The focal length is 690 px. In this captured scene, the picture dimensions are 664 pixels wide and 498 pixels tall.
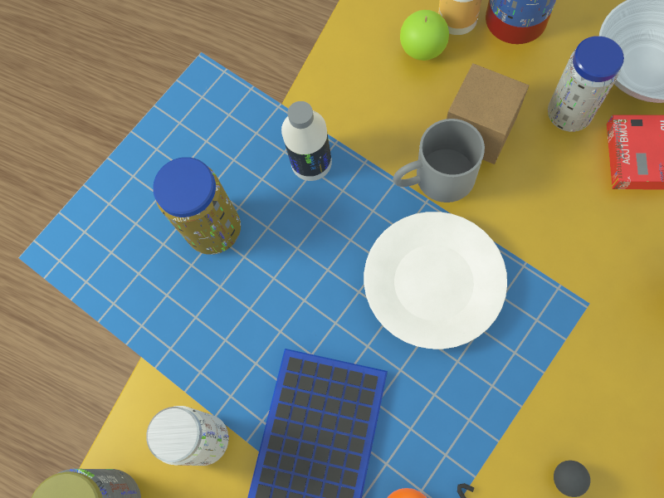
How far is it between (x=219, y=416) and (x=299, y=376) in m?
0.111

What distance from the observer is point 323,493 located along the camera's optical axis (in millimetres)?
799

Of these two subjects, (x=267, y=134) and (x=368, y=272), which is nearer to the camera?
(x=368, y=272)

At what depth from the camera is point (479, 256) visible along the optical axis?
878 mm

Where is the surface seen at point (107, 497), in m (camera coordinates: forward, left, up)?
(0.726, 0.236, -0.261)

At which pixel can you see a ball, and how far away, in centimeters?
(572, 478), 76.6 centimeters

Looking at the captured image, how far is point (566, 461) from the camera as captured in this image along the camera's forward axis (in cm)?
78.6

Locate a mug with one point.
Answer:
[447, 157]

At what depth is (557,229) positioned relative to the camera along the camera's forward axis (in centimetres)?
89.4

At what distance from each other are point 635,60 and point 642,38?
0.116ft

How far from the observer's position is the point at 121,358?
5.811 ft

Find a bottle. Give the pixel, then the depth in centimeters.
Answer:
(306, 142), 84.0 centimeters

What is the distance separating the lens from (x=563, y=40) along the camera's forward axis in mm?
978

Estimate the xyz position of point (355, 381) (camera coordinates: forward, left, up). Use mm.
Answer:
(836, -29, -160)

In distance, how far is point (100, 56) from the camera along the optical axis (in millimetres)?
2056

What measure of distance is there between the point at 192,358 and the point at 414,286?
29.7 centimetres

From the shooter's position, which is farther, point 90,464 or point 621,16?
point 621,16

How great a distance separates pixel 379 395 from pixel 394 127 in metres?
0.367

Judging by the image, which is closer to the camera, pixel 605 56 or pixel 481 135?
pixel 605 56

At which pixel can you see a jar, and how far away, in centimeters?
(187, 436), 71.0 centimeters

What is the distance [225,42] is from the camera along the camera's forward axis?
6.691 feet
